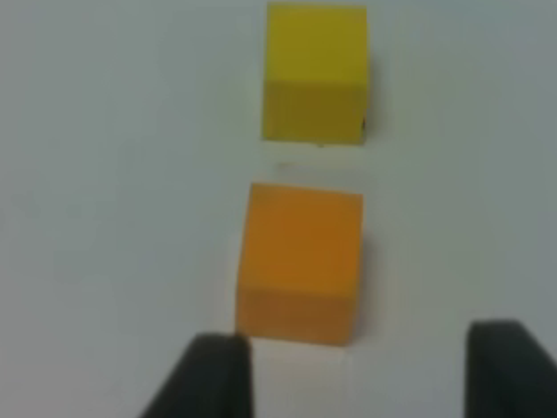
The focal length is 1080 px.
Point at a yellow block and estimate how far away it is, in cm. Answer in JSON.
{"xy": [314, 72], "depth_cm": 41.5}
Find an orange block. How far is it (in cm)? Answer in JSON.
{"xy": [301, 262], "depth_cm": 36.4}
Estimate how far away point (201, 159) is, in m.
0.436
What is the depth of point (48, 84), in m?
0.454
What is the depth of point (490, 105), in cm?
46.3
